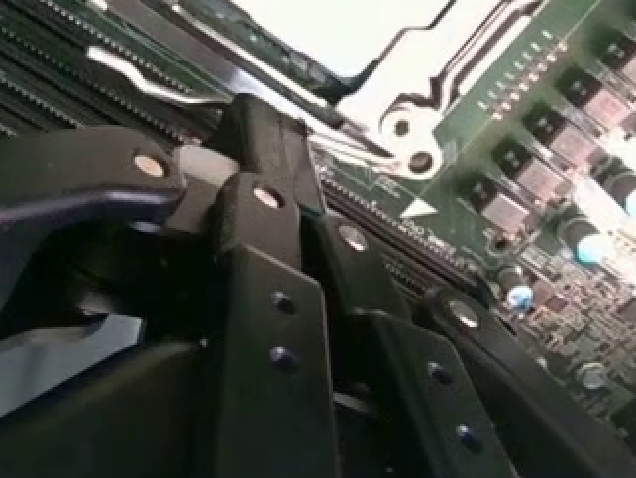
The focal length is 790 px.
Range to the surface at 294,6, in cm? It's about 15.4 cm away.
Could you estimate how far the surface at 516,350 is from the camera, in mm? 123 mm.
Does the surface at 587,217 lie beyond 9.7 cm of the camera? yes
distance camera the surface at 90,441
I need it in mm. Somewhere near 70 mm.
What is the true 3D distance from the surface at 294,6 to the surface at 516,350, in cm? Approximately 7.7 cm.
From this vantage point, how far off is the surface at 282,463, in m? Close to 0.071 m.
